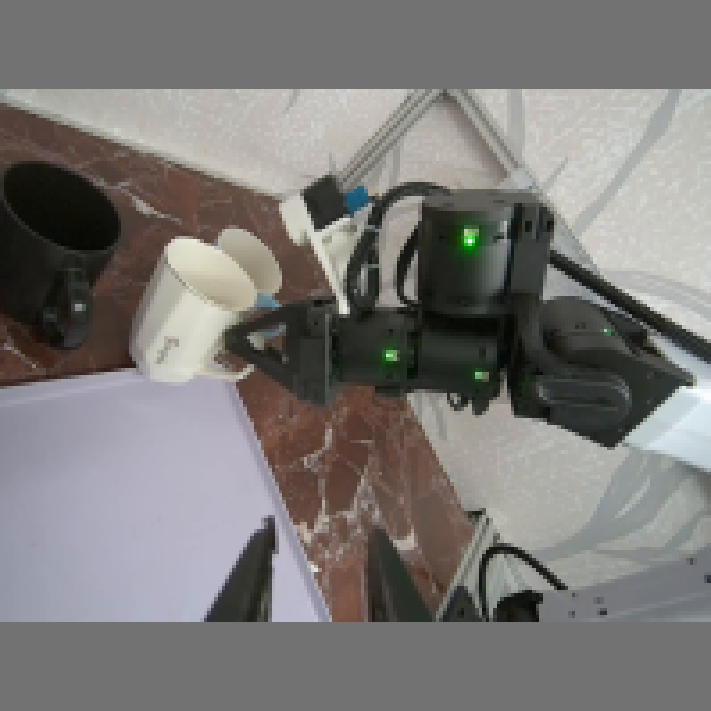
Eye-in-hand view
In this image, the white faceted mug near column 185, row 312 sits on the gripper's left.
